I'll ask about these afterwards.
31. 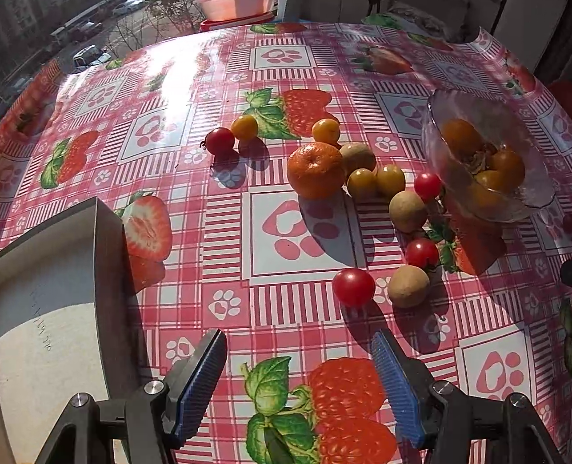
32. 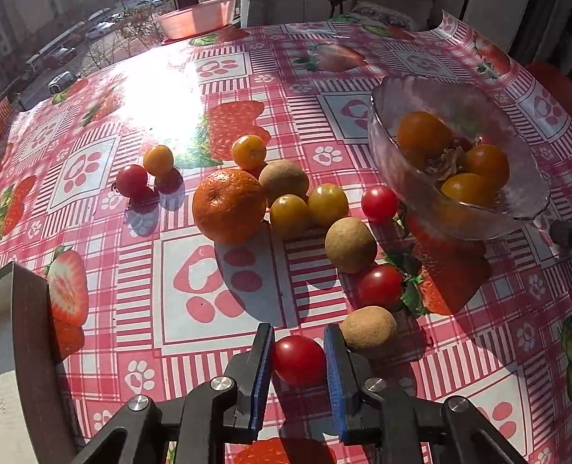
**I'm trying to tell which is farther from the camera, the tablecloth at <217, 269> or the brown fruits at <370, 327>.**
the tablecloth

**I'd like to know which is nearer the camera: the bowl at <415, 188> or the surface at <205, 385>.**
the surface at <205, 385>

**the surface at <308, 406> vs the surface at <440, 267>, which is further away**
the surface at <440, 267>

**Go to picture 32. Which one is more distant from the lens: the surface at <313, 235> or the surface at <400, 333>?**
the surface at <313, 235>

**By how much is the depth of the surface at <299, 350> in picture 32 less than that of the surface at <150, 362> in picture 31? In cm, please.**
3.8 cm

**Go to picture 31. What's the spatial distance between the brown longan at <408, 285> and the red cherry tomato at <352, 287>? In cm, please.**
about 3.1 cm

